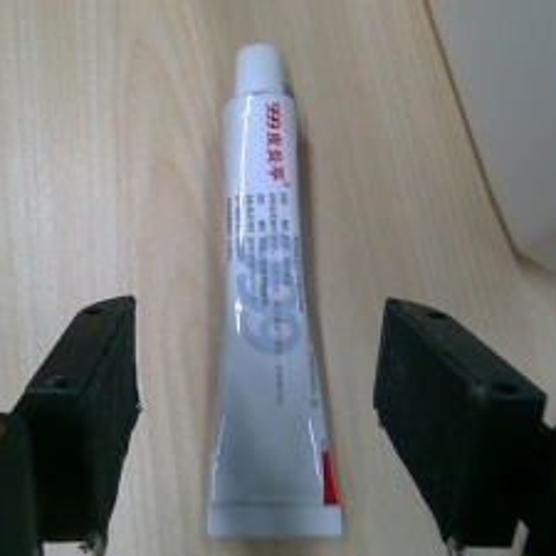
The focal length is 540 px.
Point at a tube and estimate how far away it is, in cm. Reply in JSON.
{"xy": [273, 297], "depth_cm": 14.1}
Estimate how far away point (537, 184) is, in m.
0.131
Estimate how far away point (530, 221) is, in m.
0.138
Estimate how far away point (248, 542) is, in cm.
14.5
